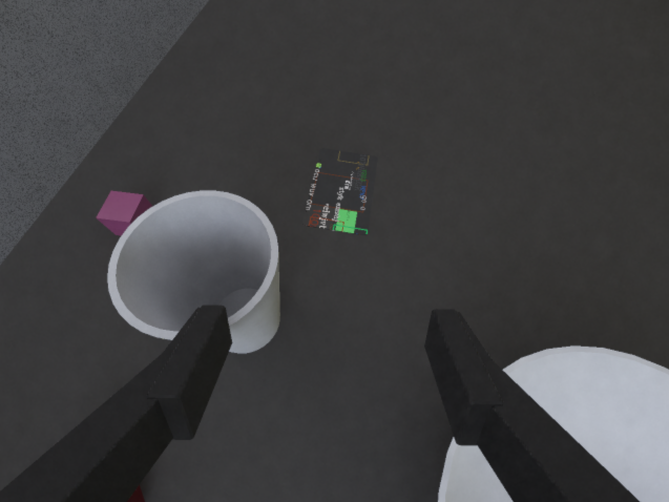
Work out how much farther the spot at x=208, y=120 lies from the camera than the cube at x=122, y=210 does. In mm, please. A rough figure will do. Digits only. 79
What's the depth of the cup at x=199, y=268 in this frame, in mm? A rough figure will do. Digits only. 178
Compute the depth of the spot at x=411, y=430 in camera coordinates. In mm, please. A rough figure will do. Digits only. 188
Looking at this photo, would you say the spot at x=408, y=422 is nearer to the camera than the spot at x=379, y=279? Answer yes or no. yes
